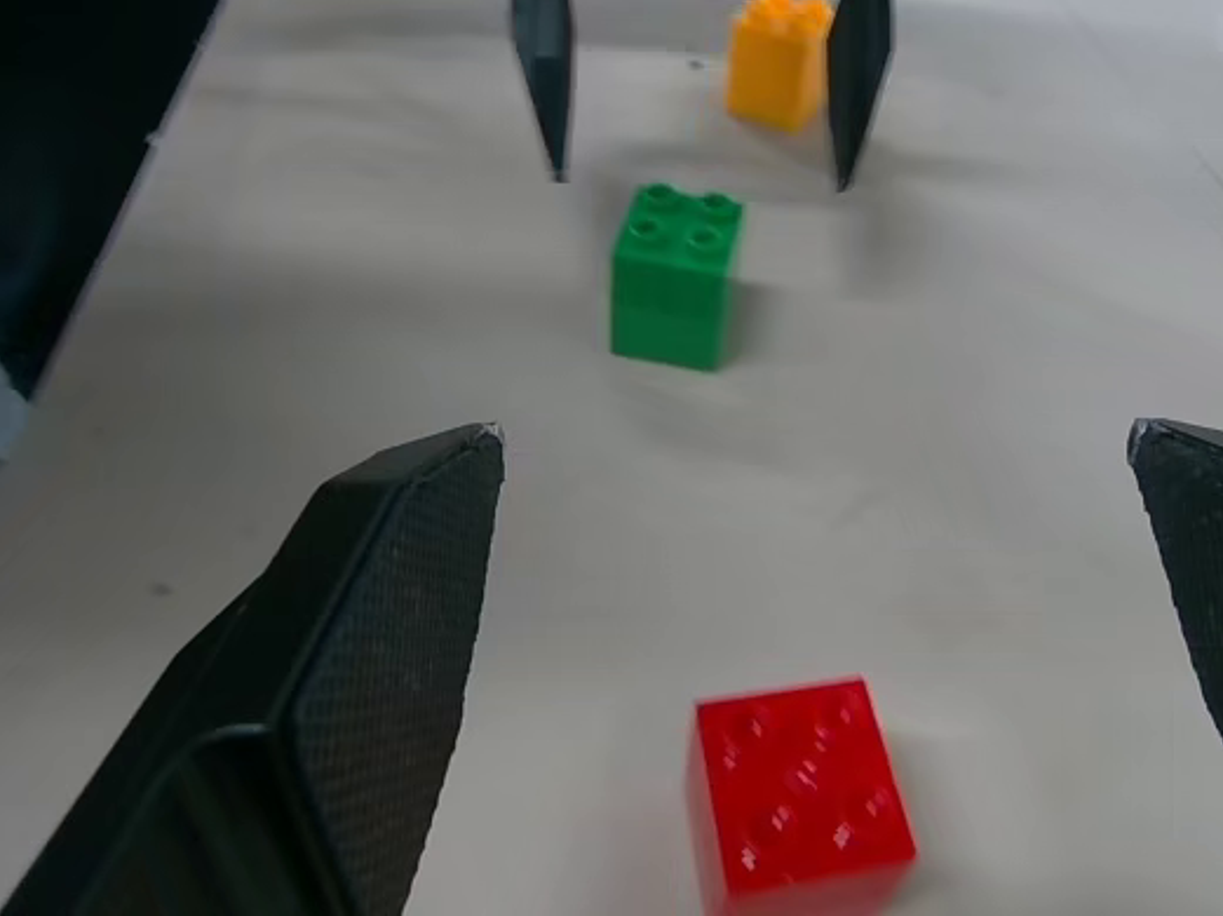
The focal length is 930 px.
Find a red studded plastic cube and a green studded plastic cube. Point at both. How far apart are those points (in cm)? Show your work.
Red studded plastic cube: at (801, 832), depth ~ 14.2 cm
Green studded plastic cube: at (677, 245), depth ~ 23.4 cm
Offset across the image ~ 10.4 cm
Depth offset = 23.4 - 14.2 = 9.2 cm
Total distance = sqrt(offset across the image**2 + depth offset**2) = sqrt(10.4**2 + 9.2**2) = 13.9 cm
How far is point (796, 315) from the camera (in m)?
0.264
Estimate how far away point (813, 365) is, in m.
0.250
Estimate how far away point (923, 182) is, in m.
0.316
